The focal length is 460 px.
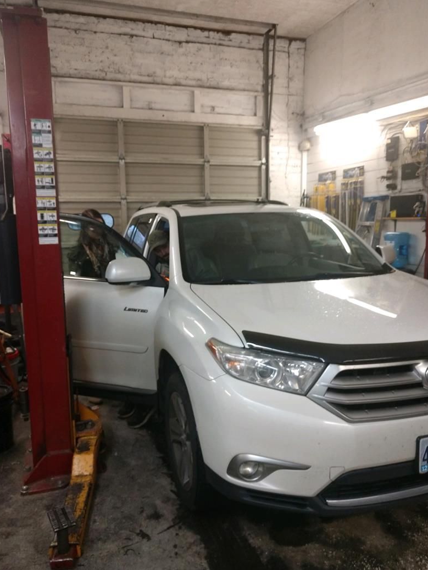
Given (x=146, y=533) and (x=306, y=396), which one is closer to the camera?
(x=306, y=396)

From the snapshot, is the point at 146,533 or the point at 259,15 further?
the point at 259,15

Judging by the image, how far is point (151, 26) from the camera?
25.2ft

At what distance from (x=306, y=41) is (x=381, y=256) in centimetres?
665

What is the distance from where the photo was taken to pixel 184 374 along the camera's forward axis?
7.12 ft

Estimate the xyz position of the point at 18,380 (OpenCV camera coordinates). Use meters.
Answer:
(-1.91, 0.93, 4.50)

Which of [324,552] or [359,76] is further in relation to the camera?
[359,76]

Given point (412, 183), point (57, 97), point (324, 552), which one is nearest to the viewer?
point (324, 552)

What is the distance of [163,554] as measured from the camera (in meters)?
2.13

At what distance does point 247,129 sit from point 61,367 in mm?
6816

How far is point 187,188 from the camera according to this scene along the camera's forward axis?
8.13 metres

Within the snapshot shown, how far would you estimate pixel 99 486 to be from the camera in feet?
8.88

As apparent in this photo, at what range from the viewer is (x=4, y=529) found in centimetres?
235

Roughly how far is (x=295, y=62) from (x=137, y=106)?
3.14 m

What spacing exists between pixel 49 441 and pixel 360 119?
20.5 feet

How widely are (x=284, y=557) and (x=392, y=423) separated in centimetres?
86

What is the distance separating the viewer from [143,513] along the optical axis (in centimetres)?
245

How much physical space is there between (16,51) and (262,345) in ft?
6.31

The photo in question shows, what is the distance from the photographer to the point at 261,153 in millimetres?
8527

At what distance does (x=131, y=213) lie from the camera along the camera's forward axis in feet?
26.1

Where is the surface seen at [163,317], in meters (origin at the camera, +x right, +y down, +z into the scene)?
(-0.29, 0.18, 2.63)

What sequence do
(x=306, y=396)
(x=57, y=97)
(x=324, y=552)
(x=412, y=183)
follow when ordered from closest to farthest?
(x=306, y=396) < (x=324, y=552) < (x=412, y=183) < (x=57, y=97)

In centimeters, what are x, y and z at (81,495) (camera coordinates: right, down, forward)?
(-69, 109, 238)
